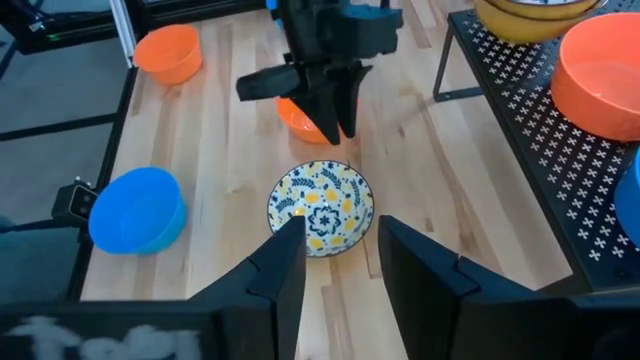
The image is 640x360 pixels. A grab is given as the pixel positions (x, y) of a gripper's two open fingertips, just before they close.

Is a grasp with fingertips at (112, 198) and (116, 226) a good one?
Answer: No

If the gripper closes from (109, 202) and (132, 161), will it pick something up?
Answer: No

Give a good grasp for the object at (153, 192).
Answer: [[152, 209], [172, 166]]

